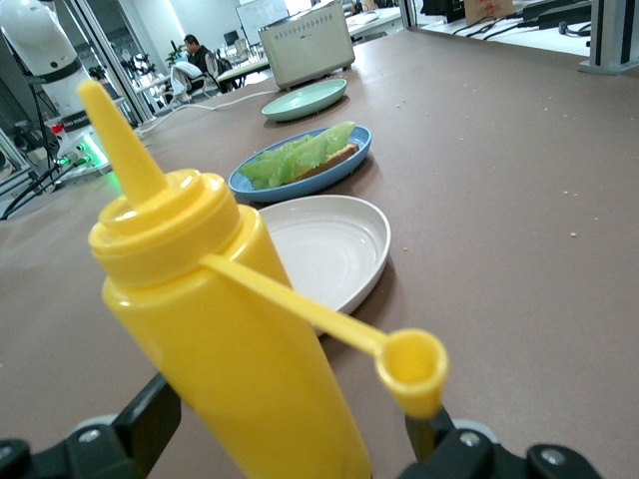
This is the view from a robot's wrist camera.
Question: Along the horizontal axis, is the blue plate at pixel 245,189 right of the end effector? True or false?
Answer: false

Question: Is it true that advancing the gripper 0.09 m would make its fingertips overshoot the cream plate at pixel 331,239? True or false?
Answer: false

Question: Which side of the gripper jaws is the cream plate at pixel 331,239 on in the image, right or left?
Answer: right

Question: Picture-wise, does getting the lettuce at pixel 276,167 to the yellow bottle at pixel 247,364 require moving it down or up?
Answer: down

